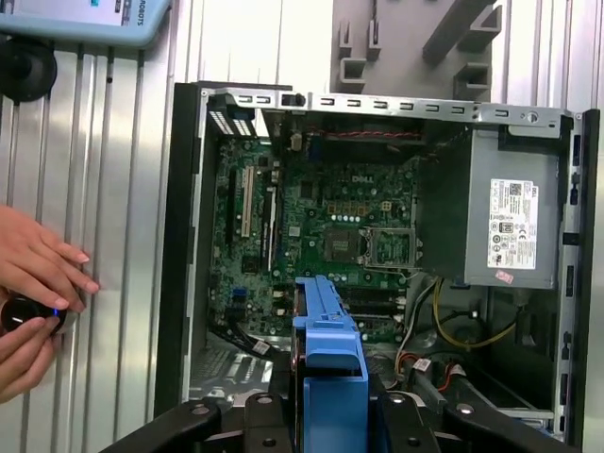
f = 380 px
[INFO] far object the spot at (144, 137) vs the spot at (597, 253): spot at (144, 137)
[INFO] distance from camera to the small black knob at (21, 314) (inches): 16.9
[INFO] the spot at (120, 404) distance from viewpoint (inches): 19.0
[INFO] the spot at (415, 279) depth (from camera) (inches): 18.6
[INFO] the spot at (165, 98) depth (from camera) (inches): 19.2
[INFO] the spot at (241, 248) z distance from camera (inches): 18.3
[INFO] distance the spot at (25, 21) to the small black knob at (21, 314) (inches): 14.1
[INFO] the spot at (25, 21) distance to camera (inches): 18.0
